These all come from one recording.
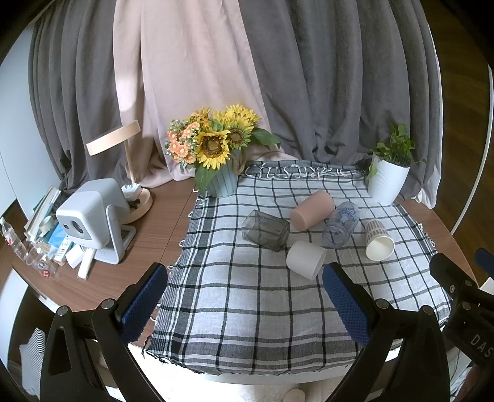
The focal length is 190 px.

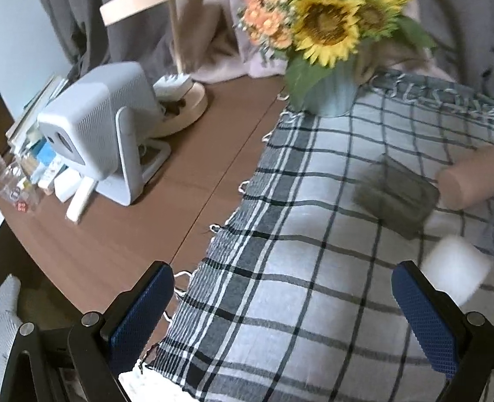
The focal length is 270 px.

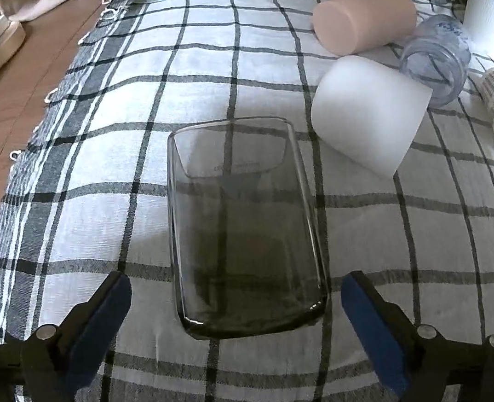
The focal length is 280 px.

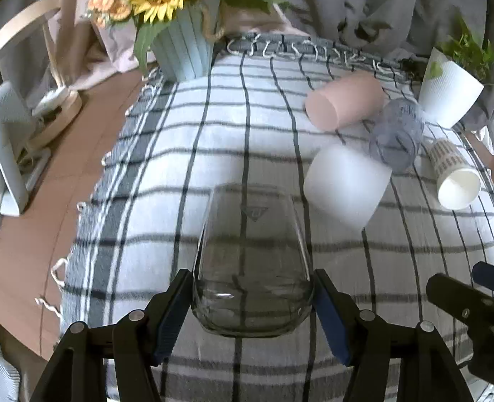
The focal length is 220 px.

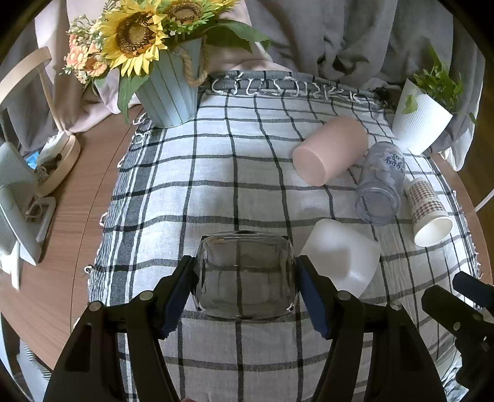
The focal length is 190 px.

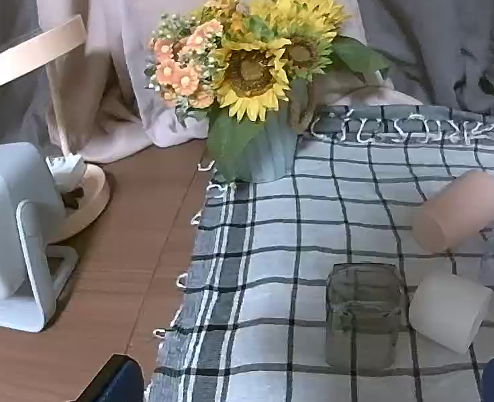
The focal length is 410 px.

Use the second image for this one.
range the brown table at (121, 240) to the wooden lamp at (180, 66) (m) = 0.419
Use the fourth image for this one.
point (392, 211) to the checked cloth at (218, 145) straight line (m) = 0.212
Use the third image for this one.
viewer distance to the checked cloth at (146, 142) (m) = 0.190
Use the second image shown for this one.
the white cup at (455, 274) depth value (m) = 0.189
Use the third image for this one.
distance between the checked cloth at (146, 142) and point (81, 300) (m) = 0.117
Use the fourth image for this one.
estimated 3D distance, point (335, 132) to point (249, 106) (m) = 0.126
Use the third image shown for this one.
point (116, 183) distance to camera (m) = 0.175
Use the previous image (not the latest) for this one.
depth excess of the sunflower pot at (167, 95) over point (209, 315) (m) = 0.154
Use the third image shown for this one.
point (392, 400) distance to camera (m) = 0.114
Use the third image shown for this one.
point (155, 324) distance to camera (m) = 0.136
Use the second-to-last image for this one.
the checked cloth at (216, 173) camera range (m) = 0.250
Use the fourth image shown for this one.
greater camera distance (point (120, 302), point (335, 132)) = point (335, 132)
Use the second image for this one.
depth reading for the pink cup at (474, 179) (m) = 0.245
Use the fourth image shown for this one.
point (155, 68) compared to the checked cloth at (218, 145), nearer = checked cloth at (218, 145)
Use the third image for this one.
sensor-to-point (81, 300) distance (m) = 0.140
